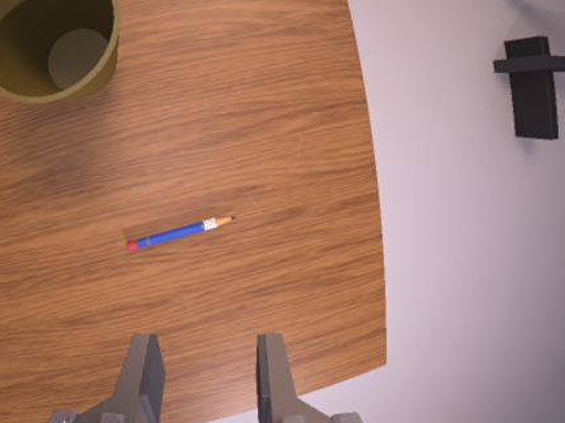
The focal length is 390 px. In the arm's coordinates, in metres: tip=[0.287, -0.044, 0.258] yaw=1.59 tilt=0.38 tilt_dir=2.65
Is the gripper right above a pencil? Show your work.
Pencil: at (176, 233)
Going straight down, the gripper lands at: (179, 232)
Offset right in the picture ≈ -0.002 m
Offset up in the picture ≈ -0.001 m
Picture right, in the arm's axes = (cos(yaw), sin(yaw)) = (cos(1.59), sin(1.59)) = (-0.019, 1.000)
Picture up, in the arm's axes = (-sin(yaw), cos(yaw)) = (-1.000, -0.019)
Move = offset right × picture right + offset up × picture up = -0.002 × (-0.019, 1.000) + (-0.001) × (-1.000, -0.019) = (0.001, -0.002) m
Target = tip + move = (0.287, -0.044) + (0.001, -0.002) = (0.288, -0.046) m
Length of the move = √(0.001² + (-0.002)²) = 0.002 m
Lined up (within 0.02 m)? 0.002 < 0.02, so yes
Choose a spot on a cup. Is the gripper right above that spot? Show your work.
Cup: at (48, 31)
Going straight down, the gripper lands at: (179, 232)
Offset right in the picture ≈ -0.087 m
Offset up in the picture ≈ 0.152 m
Picture right, in the arm's axes = (cos(yaw), sin(yaw)) = (cos(1.59), sin(1.59)) = (-0.019, 1.000)
Picture up, in the arm's axes = (-sin(yaw), cos(yaw)) = (-1.000, -0.019)
Move = offset right × picture right + offset up × picture up = -0.087 × (-0.019, 1.000) + 0.152 × (-1.000, -0.019) = (-0.150, -0.090) m
Target = tip + move = (0.287, -0.044) + (-0.150, -0.090) = (0.137, -0.134) m
Length of the move = √((-0.150)² + (-0.090)²) = 0.175 m
Lined up (within 0.02 m)? 0.175 ≥ 0.02, so no
